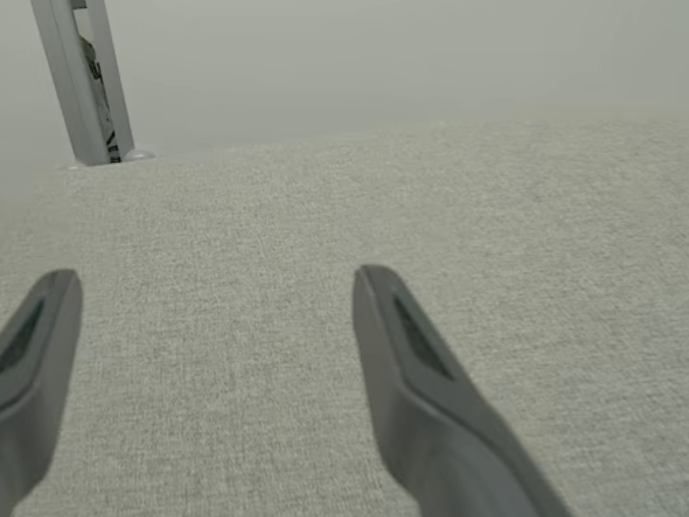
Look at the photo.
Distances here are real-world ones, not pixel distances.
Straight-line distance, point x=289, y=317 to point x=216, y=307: 3.0 centimeters.
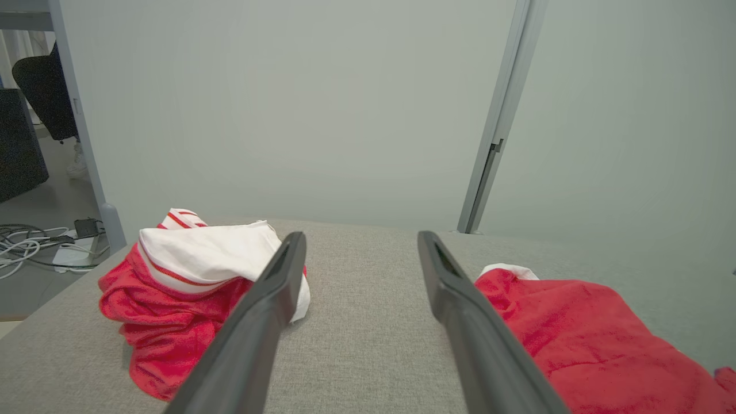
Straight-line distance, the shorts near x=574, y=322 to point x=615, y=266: 29.1 centimeters.
